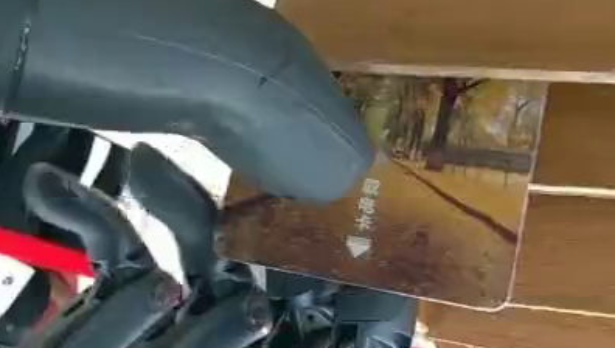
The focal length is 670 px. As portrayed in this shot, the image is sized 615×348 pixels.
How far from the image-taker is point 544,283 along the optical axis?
175 millimetres

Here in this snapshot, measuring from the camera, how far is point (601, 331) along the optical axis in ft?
0.616

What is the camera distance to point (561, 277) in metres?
0.173

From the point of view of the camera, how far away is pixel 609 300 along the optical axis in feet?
0.536

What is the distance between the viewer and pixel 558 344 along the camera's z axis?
19.2cm

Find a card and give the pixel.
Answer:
(426, 191)
